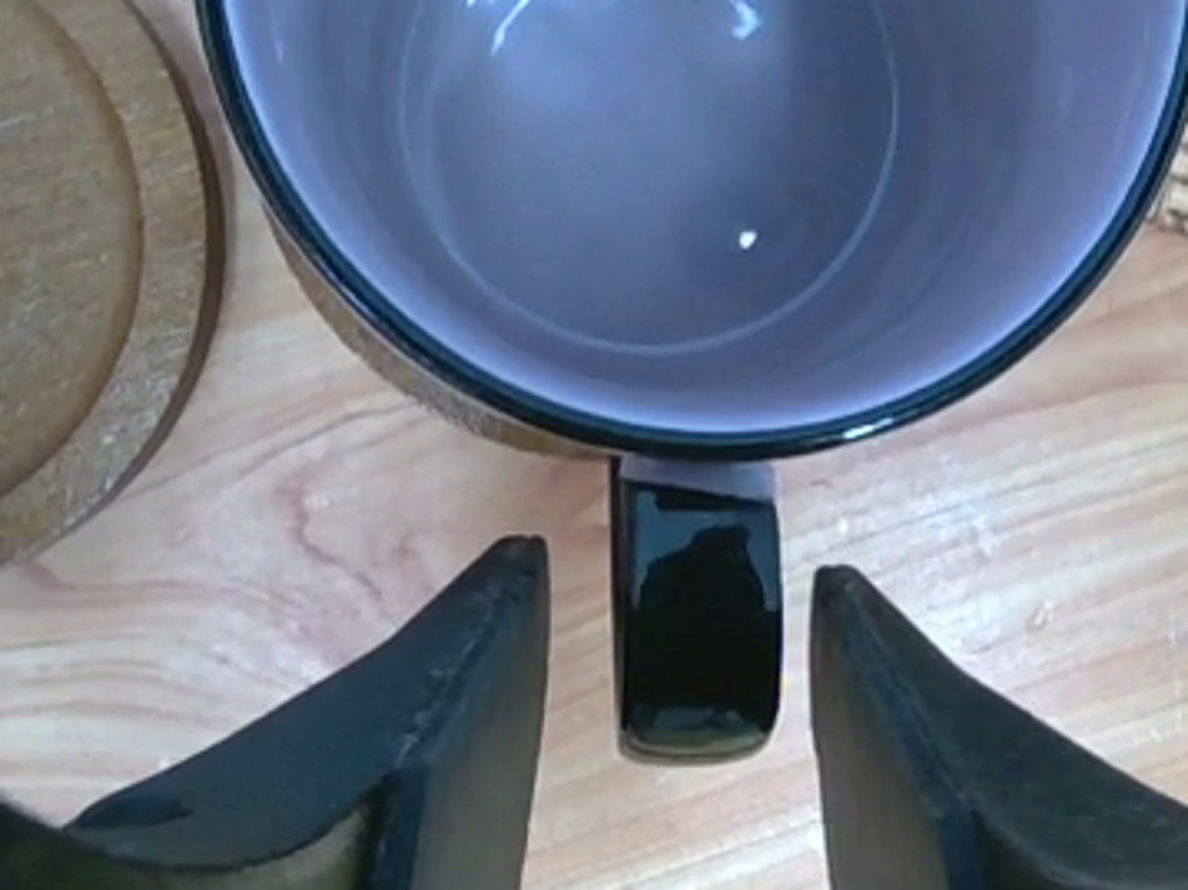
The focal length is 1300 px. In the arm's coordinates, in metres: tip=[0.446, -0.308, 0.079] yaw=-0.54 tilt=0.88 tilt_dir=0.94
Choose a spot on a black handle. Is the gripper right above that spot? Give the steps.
Black handle: pixel (695, 529)
Where the gripper would land: (674, 585)
Gap right in the picture ≈ -0.001 m
Gap up in the picture ≈ 0.009 m
Picture right, in the arm's axes = (cos(yaw), sin(yaw)) = (cos(-0.54), sin(-0.54)) = (0.858, -0.514)
Picture up, in the arm's axes = (-sin(yaw), cos(yaw)) = (0.514, 0.858)
Move = gap right × picture right + gap up × picture up = -0.001 × (0.858, -0.514) + 0.009 × (0.514, 0.858) = (0.004, 0.008) m
New position = tip + move = (0.446, -0.308) + (0.004, 0.008) = (0.450, -0.300) m
Distance to move = √(0.004² + 0.008²) = 0.009 m
Lined up (within 0.02 m)? 0.009 < 0.02, so yes
